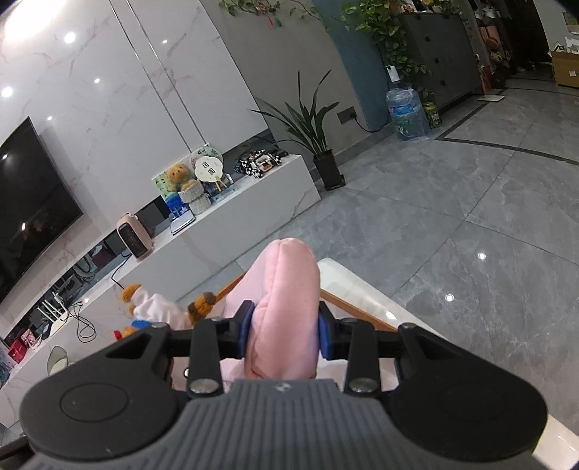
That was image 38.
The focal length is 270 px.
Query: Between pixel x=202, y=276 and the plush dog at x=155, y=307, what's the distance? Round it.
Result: 129cm
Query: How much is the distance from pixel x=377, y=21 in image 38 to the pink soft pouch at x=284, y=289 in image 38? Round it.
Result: 224cm
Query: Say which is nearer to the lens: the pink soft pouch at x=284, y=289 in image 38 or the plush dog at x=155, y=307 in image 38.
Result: The pink soft pouch
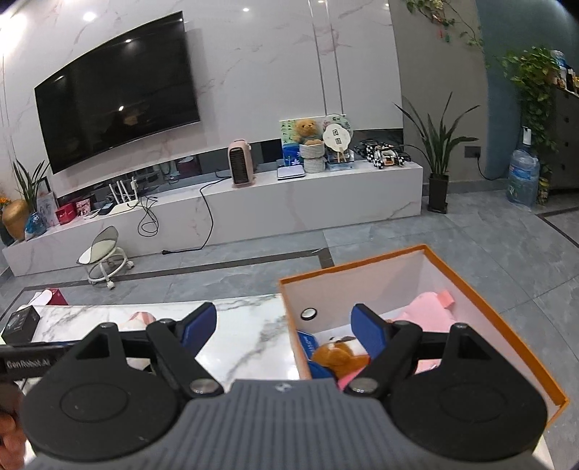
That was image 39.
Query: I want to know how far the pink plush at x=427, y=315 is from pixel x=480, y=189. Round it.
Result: 198cm
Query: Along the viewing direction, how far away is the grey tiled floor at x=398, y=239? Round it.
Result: 130cm
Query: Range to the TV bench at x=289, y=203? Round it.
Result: 142cm
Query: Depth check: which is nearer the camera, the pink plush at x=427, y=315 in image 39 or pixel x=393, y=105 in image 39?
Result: The pink plush at x=427, y=315 in image 39
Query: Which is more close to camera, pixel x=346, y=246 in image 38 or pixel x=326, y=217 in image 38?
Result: Pixel x=346, y=246 in image 38
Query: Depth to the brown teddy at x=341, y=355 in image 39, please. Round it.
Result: 27cm
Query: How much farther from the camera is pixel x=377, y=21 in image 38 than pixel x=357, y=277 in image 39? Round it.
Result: 108cm
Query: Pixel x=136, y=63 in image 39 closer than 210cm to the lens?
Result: Yep
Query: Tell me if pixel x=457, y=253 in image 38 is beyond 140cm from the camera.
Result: Nope
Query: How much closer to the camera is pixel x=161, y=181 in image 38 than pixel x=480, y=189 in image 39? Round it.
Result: 28cm
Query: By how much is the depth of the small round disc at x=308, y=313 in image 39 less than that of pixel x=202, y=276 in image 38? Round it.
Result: 106cm
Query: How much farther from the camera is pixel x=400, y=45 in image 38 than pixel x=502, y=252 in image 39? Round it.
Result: 45cm
